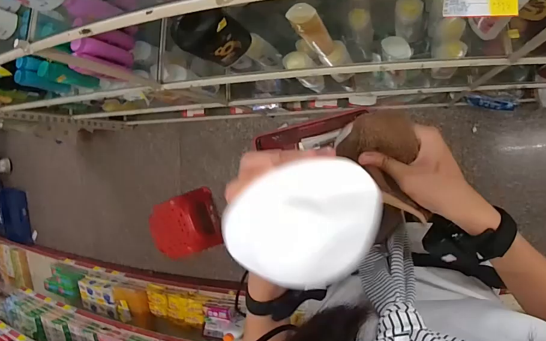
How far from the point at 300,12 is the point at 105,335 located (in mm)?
1264

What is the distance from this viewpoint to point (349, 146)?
349 mm

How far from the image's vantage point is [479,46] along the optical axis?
79.1 cm

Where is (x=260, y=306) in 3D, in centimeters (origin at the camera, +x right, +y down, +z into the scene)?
(-1.4, 13.7, 35.3)

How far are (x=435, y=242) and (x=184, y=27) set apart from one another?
1.460 feet

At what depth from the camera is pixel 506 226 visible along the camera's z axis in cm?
29.7

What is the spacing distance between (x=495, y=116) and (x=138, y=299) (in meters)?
1.604

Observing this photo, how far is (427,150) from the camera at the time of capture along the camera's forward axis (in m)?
0.320

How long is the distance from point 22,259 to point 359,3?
6.649 feet

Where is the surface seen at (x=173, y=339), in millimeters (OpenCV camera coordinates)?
(-351, 590, 1151)

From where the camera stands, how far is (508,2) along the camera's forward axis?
238 mm

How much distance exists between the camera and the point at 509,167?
1.236 metres

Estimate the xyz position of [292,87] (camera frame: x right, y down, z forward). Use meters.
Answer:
(0.063, -0.276, 1.199)

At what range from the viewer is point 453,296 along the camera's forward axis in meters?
0.324

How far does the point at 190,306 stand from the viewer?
1.327 meters

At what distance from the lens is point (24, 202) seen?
1.811 meters
